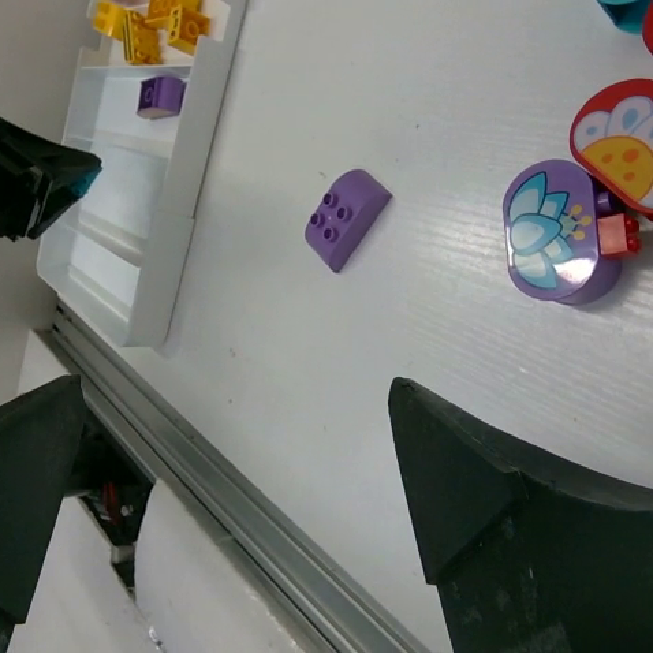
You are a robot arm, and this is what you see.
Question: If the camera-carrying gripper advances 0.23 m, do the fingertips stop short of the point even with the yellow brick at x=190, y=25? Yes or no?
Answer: yes

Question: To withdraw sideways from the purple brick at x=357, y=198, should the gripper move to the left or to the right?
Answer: left

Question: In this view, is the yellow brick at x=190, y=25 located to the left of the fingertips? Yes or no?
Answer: yes

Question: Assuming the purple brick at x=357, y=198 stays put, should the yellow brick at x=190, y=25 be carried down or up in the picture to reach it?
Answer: down

